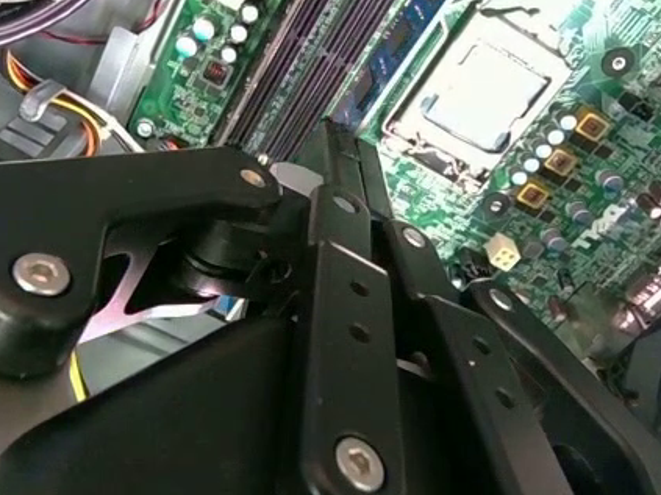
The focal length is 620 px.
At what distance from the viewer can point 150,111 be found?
0.819ft

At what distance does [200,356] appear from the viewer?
77mm

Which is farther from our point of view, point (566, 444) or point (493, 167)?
point (493, 167)

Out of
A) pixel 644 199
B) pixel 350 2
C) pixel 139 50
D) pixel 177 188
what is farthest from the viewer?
pixel 644 199

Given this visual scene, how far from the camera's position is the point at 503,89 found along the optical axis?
9.41 inches

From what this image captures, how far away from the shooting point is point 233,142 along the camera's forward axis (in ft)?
0.828

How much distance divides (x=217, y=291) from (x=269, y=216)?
0.016 m

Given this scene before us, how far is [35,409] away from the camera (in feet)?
0.226

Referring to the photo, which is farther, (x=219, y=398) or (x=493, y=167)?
(x=493, y=167)

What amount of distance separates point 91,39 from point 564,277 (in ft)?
0.769

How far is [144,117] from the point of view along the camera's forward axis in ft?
0.823

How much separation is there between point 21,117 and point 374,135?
0.138 meters

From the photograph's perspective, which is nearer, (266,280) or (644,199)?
(266,280)

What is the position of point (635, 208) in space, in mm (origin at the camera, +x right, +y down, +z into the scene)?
(132, -17, 276)

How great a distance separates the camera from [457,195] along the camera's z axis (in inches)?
10.73

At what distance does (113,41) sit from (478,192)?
164 millimetres

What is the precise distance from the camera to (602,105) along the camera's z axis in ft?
0.815

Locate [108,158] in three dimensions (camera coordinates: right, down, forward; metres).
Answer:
(-0.035, -0.014, 0.094)

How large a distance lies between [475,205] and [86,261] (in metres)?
0.221

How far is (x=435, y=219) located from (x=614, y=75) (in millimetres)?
92

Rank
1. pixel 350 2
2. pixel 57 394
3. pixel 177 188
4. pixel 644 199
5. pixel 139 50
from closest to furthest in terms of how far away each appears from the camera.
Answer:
pixel 57 394, pixel 177 188, pixel 350 2, pixel 139 50, pixel 644 199

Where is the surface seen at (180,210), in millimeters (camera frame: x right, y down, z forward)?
(-24, -6, 96)

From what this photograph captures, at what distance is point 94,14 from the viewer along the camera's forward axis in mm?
240
